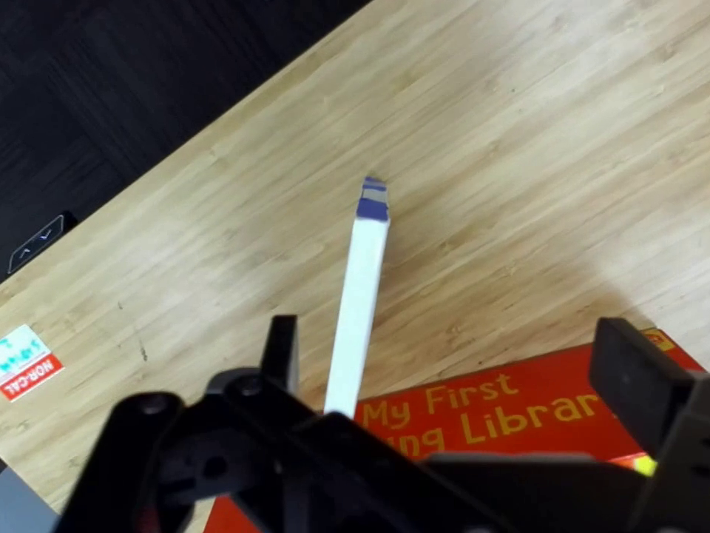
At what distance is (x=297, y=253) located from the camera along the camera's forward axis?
312mm

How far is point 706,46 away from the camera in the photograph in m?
0.267

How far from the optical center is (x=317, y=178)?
0.975 feet

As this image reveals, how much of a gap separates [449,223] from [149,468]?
9.31 inches

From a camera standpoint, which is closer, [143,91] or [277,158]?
[277,158]

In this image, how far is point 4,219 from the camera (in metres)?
1.207

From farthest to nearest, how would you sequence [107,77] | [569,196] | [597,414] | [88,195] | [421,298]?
1. [88,195]
2. [107,77]
3. [421,298]
4. [569,196]
5. [597,414]

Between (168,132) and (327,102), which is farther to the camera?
(168,132)

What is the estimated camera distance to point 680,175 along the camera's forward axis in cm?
28.7

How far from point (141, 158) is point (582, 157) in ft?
3.404

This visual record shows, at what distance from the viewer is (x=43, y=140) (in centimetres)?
113.9

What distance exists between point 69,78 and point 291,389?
3.893ft

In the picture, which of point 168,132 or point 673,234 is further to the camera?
point 168,132

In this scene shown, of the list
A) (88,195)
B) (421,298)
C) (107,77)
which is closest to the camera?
(421,298)

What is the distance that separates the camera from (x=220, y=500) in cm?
29.4

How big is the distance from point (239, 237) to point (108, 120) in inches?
37.89

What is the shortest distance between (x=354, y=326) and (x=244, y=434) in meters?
0.129

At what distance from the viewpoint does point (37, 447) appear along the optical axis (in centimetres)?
37.2

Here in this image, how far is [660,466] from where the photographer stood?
86 millimetres

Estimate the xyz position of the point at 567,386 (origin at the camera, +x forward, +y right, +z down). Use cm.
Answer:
(29.2, 11.4, 6.4)

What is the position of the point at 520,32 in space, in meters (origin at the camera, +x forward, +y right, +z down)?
(0.268, 0.081, -0.114)

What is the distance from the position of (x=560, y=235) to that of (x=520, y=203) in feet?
0.097

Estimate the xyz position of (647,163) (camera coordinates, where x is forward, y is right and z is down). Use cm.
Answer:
(28.6, 15.3, -5.3)
